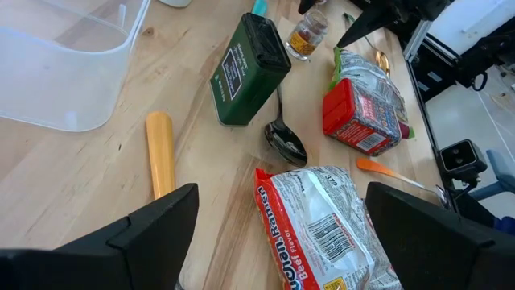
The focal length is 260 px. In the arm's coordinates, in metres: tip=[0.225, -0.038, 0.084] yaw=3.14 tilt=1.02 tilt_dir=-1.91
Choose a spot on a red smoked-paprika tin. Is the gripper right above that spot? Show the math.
Red smoked-paprika tin: pixel (362, 113)
Where the gripper would land: (205, 246)
Error right in the image ≈ 0.151 m
Error up in the image ≈ 0.149 m
Image right, in the arm's axes = (cos(yaw), sin(yaw)) = (cos(3.14), sin(3.14)) = (-1.000, 0.002)
Image up, in the arm's axes = (-sin(yaw), cos(yaw)) = (-0.002, -1.000)
Move = error right × image right + error up × image up = 0.151 × (-1.000, 0.002) + 0.149 × (-0.002, -1.000) = (-0.151, -0.149) m
Target = tip + move = (0.225, -0.038) + (-0.151, -0.149) = (0.074, -0.187) m
Distance to move = √((-0.151)² + (-0.149)²) = 0.212 m
Lined up (within 0.02 m)? 0.212 ≥ 0.02, so no
